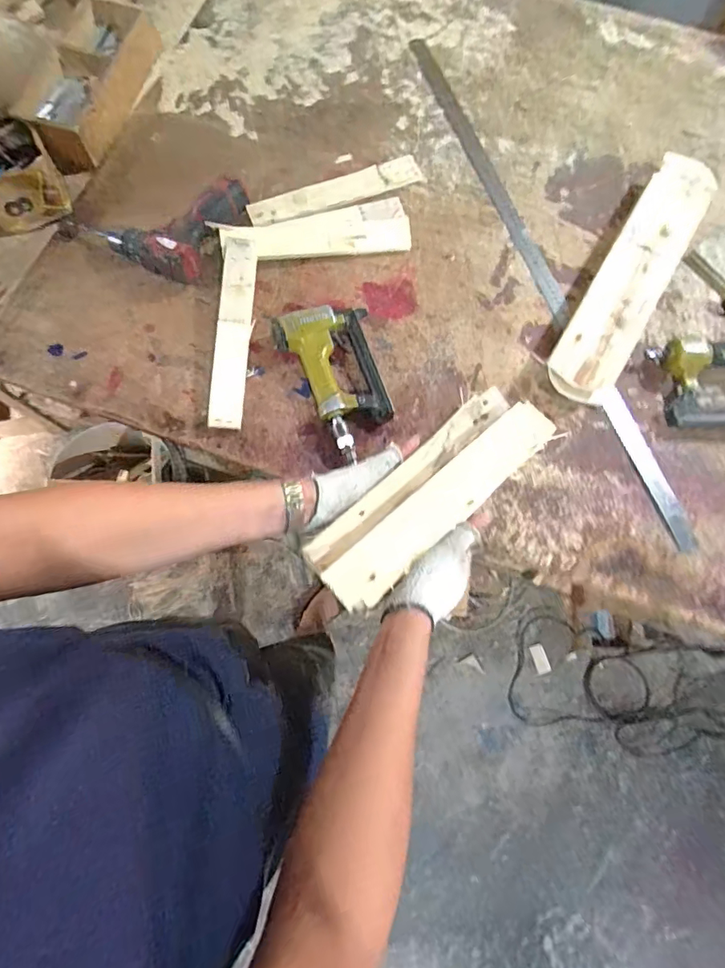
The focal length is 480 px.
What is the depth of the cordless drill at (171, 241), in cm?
73.9
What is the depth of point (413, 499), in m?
0.50
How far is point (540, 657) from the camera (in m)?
1.30
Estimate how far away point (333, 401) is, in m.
0.66
